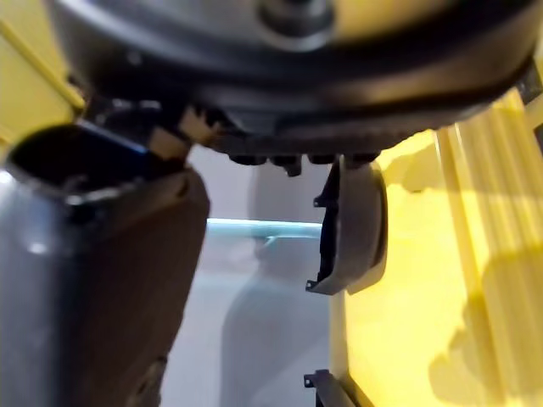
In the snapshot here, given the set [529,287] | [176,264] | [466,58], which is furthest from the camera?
[529,287]

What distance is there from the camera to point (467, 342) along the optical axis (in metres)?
0.13

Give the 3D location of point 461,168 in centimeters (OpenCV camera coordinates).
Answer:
(10.3, -2.2, 14.4)

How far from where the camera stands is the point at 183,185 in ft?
0.20

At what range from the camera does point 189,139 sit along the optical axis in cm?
6.0

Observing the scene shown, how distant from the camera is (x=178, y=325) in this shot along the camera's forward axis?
0.08 m

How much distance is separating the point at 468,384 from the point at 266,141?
15.6 centimetres

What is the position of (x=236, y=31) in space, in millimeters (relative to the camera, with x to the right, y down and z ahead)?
(-7, -30, 44)

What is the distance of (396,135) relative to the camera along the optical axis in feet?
0.22

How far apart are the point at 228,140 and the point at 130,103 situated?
22 mm

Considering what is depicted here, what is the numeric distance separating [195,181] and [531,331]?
0.446ft

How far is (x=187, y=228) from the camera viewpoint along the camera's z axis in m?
0.07

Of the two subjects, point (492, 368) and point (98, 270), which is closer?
point (98, 270)

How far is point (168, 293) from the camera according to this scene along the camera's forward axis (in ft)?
0.23

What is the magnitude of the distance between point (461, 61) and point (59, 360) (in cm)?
9.7

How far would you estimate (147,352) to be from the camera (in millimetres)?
70

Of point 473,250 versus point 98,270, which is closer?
point 98,270
